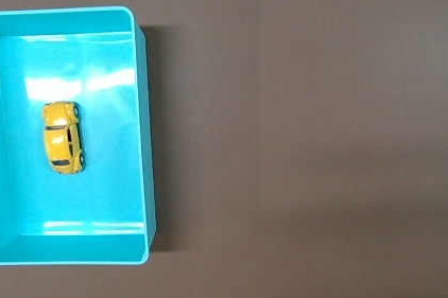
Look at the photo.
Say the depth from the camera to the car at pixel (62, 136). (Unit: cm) approx. 57.8 cm
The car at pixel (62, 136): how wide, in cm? approx. 4.9 cm
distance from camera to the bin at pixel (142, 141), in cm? approx. 53.2 cm
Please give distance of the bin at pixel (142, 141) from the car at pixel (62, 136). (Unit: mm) approx. 132 mm
